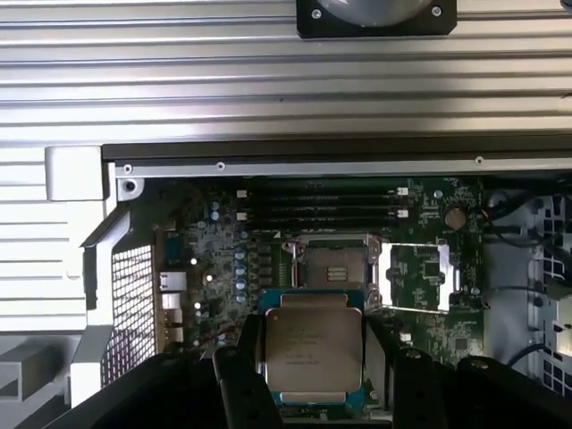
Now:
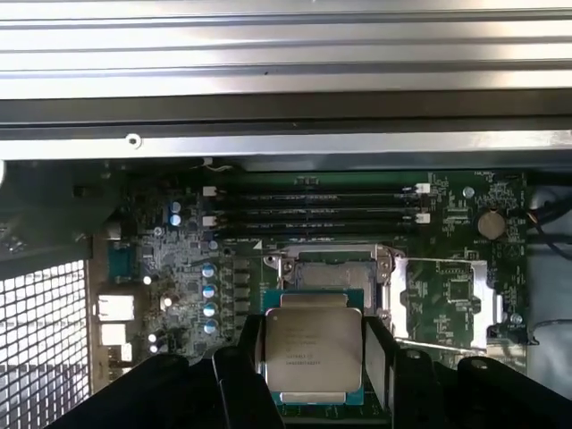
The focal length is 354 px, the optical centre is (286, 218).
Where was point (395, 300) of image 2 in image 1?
[382, 276]
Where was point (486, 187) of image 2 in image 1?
[452, 190]
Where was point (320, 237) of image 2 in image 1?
[325, 228]
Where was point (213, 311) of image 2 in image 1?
[243, 285]
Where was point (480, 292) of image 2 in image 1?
[444, 268]
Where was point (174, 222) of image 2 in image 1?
[214, 217]
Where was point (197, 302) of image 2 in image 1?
[230, 279]
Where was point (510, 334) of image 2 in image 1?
[471, 303]
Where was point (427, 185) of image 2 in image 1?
[406, 188]
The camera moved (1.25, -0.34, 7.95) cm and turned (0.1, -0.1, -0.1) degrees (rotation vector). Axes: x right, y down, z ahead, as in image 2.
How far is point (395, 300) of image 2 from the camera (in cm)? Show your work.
In image 1: (382, 276)
Lens distortion: small
Corrected for the turn = (382, 276) rotated by (-0.1, 0.1, 0.1) degrees = (383, 277)
Parallax in y = 277 - 300 = -23 px
Pixels from centre = 277 - 218 = 59 px
Depth = (focal length × move down - pixels from centre × move ahead) / parallax = (354 × (-0.34) - 59 × 7.95) / (-23) = (-120.36 - 469.05) / (-23) = -589.41 / (-23) = 25.6 cm
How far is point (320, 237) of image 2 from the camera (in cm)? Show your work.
In image 1: (325, 228)
Lens distortion: small
Corrected for the turn = (325, 228) rotated by (-0.1, 0.1, 0.1) degrees = (326, 229)
Parallax in y = 229 - 237 = -8 px, too small to triangulate
Depth by eye ≈ 25.7 cm
